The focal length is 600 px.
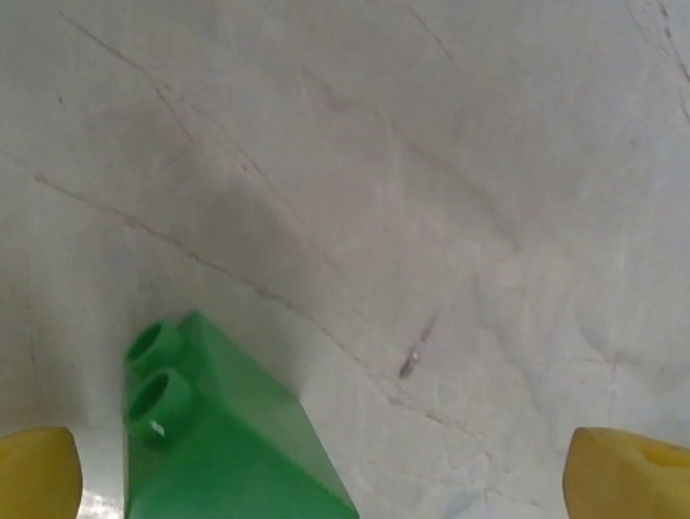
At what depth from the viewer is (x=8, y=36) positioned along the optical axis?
0.263 ft

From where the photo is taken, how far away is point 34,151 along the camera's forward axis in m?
0.09

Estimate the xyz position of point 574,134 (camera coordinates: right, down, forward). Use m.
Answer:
(0.044, -0.024, 0.117)

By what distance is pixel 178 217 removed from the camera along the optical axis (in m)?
0.10

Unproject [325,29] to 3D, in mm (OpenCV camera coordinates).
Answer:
(-3, -37, 95)

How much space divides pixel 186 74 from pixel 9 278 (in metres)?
0.04

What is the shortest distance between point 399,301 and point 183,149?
0.05 metres

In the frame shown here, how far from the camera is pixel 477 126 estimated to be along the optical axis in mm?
109

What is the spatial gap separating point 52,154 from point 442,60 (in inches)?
2.56

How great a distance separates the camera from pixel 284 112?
0.317 feet

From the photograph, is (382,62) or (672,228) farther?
(672,228)

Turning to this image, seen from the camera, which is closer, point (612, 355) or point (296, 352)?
point (296, 352)

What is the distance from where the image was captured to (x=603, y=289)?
0.431 ft

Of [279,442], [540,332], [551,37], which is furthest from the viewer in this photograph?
[540,332]

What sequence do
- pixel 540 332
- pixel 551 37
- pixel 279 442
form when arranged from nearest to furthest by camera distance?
pixel 279 442, pixel 551 37, pixel 540 332

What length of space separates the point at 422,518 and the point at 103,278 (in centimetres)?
8.7

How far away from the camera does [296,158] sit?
10.0 cm

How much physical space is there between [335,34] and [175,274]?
4.7 centimetres

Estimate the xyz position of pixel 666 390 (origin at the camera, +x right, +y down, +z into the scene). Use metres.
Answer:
(0.077, 0.031, 0.148)

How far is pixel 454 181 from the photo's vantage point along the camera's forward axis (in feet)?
0.36

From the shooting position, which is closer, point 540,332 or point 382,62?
point 382,62

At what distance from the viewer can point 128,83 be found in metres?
0.09

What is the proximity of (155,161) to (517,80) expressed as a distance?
6.5cm
